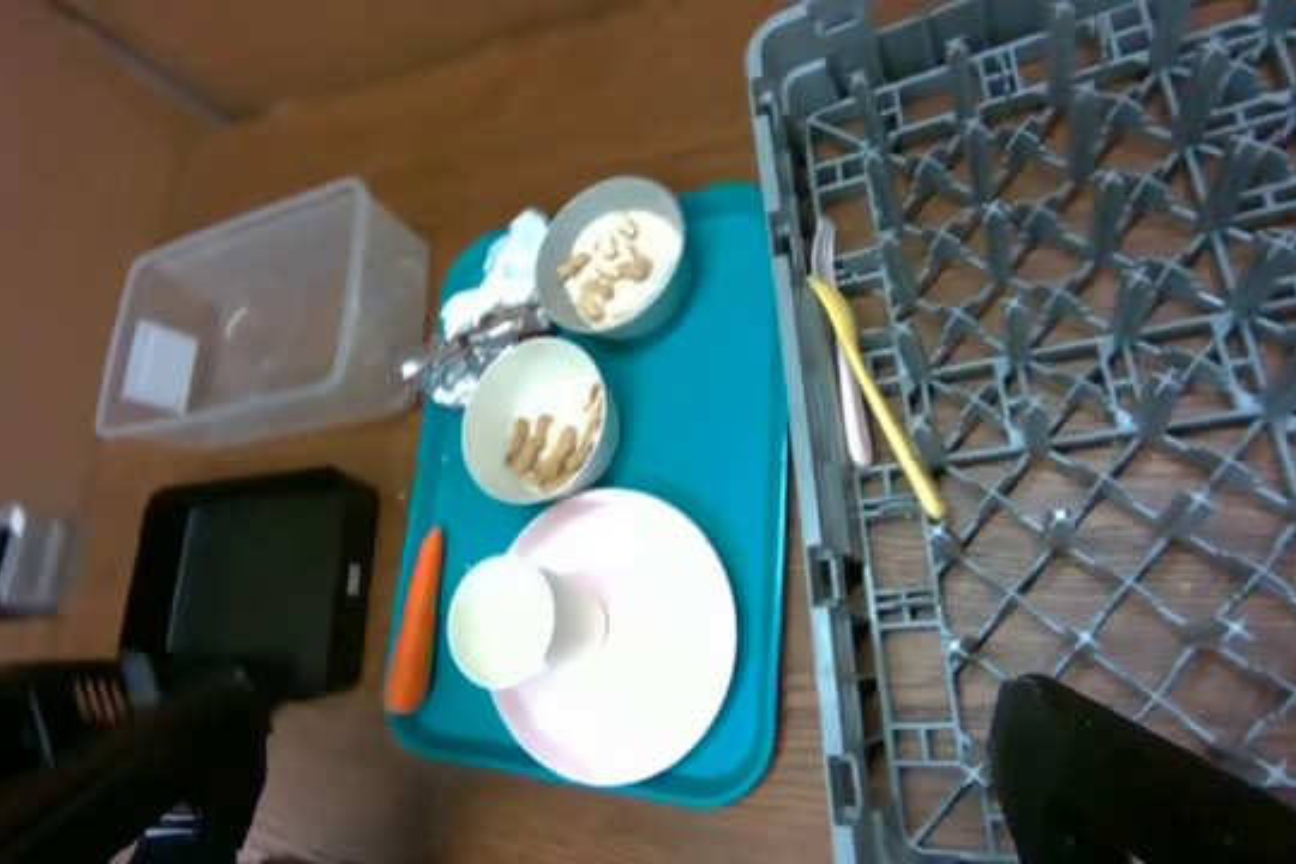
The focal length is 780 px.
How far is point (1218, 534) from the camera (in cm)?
38.1
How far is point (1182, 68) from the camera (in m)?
0.437
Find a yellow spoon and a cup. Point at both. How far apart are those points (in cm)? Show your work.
Yellow spoon: pixel (834, 301), depth ≈ 44.8 cm
Cup: pixel (524, 615), depth ≈ 45.9 cm
Difference in the image plane ≈ 25.7 cm
Depth difference = 45.9 - 44.8 = 1.1 cm
Straight-line distance = √(difference in the image plane² + depth difference²) = √(25.7² + 1.1²) = 25.7 cm
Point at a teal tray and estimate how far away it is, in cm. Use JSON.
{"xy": [694, 375], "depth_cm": 54.8}
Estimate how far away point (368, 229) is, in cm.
61.7
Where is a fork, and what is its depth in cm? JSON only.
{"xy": [822, 248], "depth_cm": 48.9}
